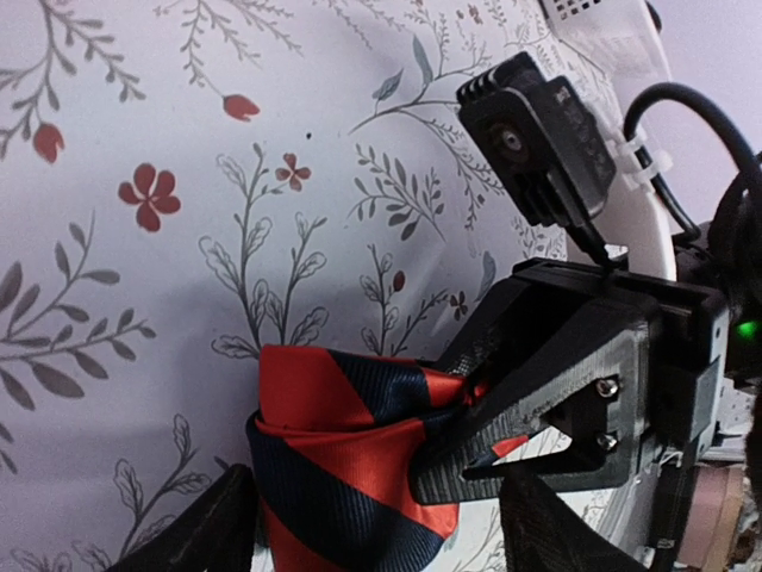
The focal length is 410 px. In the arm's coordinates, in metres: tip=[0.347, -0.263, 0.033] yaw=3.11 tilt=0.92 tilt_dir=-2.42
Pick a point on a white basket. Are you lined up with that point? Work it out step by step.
White basket: at (612, 32)
Going straight down, the gripper lands at: (309, 458)
Gap right in the image ~ 0.275 m
Gap up in the image ~ 0.314 m
Image right, in the arm's axes = (cos(yaw), sin(yaw)) = (cos(3.11), sin(3.11)) = (-1.000, 0.032)
Image up, in the arm's axes = (-sin(yaw), cos(yaw)) = (-0.032, -1.000)
Move = gap right * image right + gap up * image up = 0.275 * (-1.000, 0.032) + 0.314 * (-0.032, -1.000) = (-0.285, -0.305) m
Target = tip + move = (0.347, -0.263) + (-0.285, -0.305) = (0.062, -0.568) m
Length of the move = sqrt((-0.285)**2 + (-0.305)**2) = 0.417 m
Lined up (within 0.02 m)? 0.417 >= 0.02, so no
